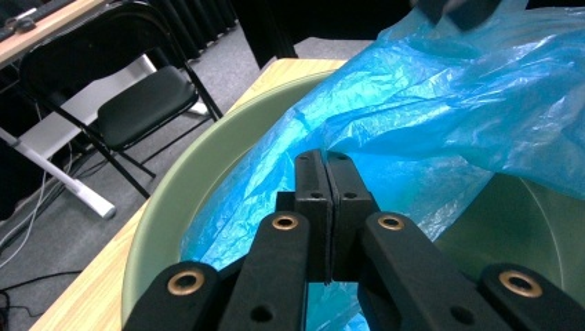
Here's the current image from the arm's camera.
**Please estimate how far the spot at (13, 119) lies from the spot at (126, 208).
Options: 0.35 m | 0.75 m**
0.75 m

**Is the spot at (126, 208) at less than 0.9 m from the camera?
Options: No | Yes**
No

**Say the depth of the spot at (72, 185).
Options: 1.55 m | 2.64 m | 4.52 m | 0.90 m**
1.55 m

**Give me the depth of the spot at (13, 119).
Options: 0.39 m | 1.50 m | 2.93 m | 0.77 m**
1.50 m

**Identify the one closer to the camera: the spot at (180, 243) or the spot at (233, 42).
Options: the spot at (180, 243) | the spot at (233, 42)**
the spot at (180, 243)

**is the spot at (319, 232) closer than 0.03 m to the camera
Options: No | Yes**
No

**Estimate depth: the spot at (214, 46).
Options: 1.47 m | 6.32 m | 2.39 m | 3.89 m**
2.39 m

